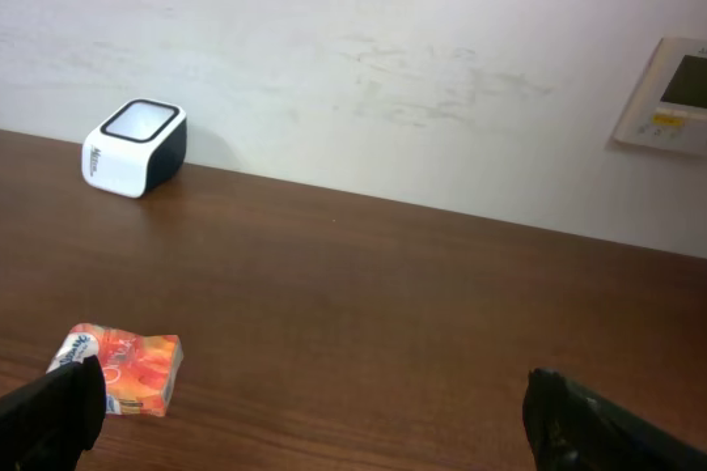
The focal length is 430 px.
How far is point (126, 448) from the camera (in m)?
0.250
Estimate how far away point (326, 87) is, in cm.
56.6
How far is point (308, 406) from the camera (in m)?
0.294
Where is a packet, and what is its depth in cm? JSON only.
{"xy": [140, 359], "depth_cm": 27.5}
